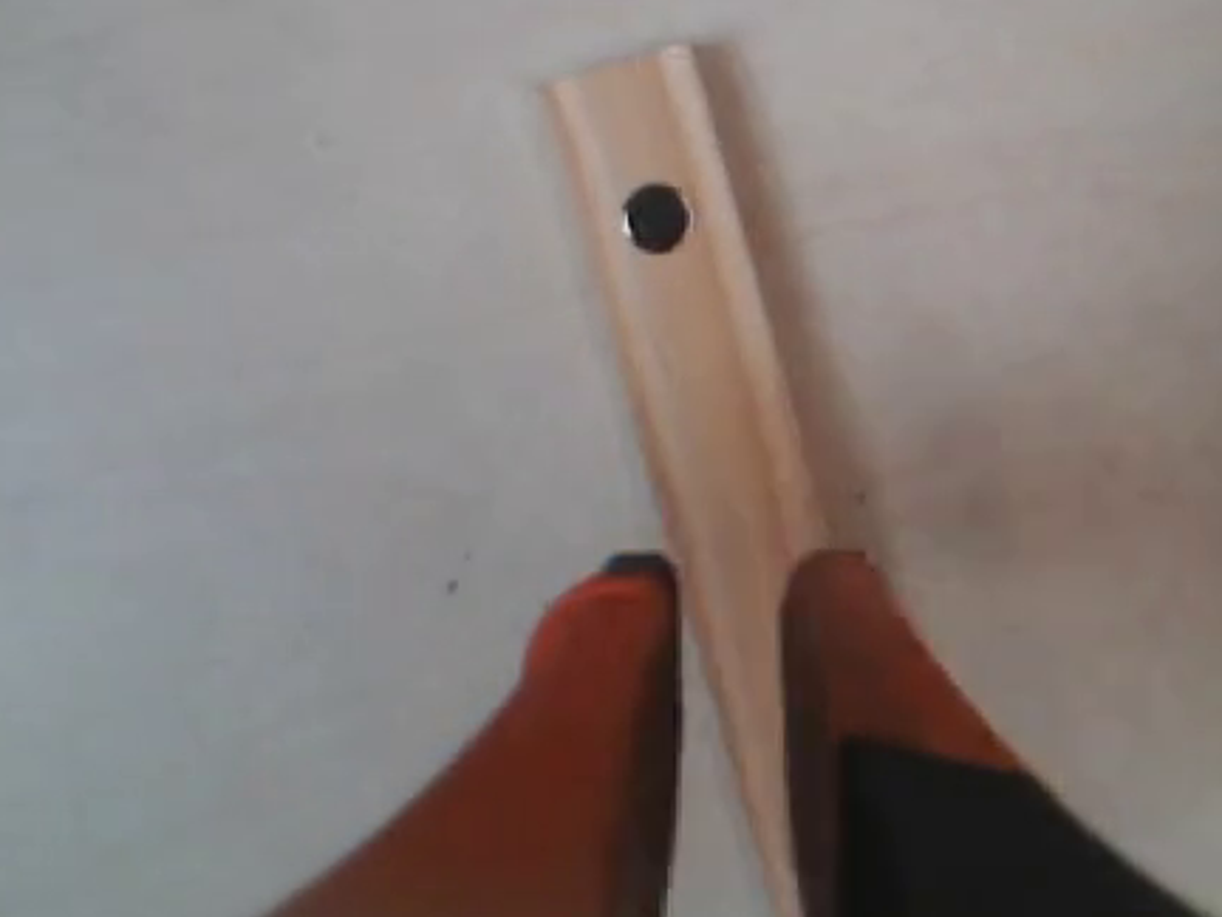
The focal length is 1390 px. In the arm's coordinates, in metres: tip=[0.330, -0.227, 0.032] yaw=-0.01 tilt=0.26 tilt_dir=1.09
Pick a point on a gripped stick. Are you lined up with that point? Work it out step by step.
Gripped stick: at (646, 159)
Where the gripper would land: (710, 550)
Offset right in the image ≈ -0.006 m
Offset up in the image ≈ 0.041 m
Image right, in the arm's axes = (cos(yaw), sin(yaw)) = (cos(-0.01), sin(-0.01)) = (1.000, -0.010)
Image up, in the arm's axes = (-sin(yaw), cos(yaw)) = (0.010, 1.000)
Move = offset right × image right + offset up × image up = -0.006 × (1.000, -0.010) + 0.041 × (0.010, 1.000) = (-0.006, 0.041) m
Target = tip + move = (0.330, -0.227) + (-0.006, 0.041) = (0.324, -0.186) m
Length of the move = √((-0.006)² + 0.041²) = 0.041 m
Lined up (within 0.02 m)? 0.041 ≥ 0.02, so no
